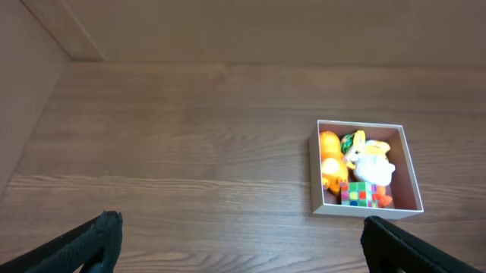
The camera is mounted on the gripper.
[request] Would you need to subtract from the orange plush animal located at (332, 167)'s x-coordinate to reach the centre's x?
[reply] yes
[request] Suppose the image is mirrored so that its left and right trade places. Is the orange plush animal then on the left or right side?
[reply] left
